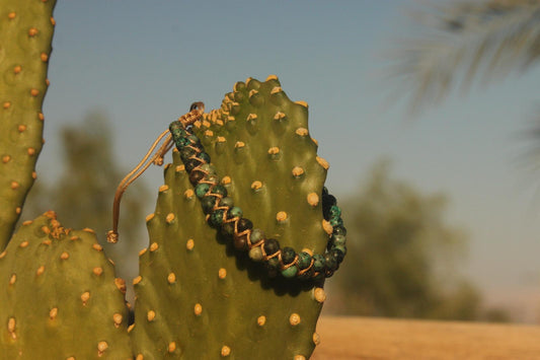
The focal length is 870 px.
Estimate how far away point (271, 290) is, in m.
0.280
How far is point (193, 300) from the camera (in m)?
0.289
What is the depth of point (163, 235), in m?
0.302
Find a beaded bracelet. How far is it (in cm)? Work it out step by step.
Location: (233, 214)
Edges: (148, 151), (336, 269)
Apparent size = √((336 - 148)² + (269 - 151)²) = 222 px
Physical size ≈ 7.2 cm
Depth = focal length × physical size / apparent size = 870 × 7.2 / 222 = 28.2 cm
